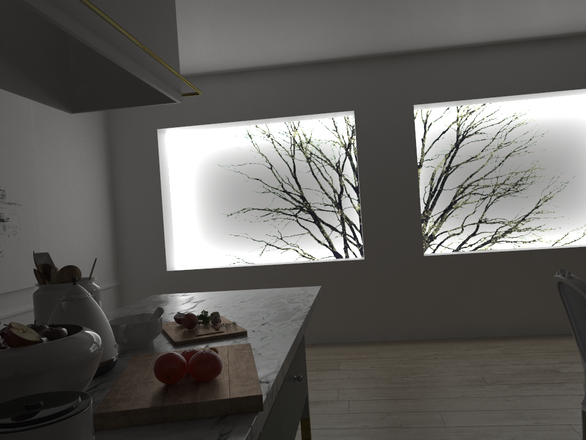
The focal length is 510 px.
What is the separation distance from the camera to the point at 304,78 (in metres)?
4.33

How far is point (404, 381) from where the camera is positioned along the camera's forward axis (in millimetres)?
3194

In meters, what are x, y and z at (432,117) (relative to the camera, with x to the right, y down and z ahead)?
(1.26, -0.93, 4.60)

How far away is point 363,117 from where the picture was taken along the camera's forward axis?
14.0 feet

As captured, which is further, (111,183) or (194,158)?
(194,158)

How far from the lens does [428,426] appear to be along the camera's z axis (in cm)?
250

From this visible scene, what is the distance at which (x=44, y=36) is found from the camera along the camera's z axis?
1.63 m

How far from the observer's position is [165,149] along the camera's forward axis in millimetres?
4659

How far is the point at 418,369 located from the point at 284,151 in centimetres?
233

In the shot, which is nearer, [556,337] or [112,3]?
[112,3]

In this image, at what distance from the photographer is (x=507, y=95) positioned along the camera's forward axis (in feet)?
13.6

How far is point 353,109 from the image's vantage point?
4283 millimetres

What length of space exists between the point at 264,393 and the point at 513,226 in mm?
4077

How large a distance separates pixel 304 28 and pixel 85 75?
6.85 feet

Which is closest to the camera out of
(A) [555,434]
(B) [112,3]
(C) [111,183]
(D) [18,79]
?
(B) [112,3]

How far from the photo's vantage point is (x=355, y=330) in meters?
4.30

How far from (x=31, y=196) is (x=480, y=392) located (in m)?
3.05

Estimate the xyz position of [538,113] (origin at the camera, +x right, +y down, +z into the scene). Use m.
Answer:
(2.17, -0.94, 4.49)

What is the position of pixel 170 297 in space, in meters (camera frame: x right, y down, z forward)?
(-0.60, 0.38, 2.48)

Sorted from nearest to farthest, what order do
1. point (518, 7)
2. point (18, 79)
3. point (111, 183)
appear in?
point (18, 79)
point (518, 7)
point (111, 183)

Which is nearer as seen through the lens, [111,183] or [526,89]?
[526,89]

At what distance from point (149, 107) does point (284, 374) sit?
3783 mm

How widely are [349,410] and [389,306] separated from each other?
1.60 m
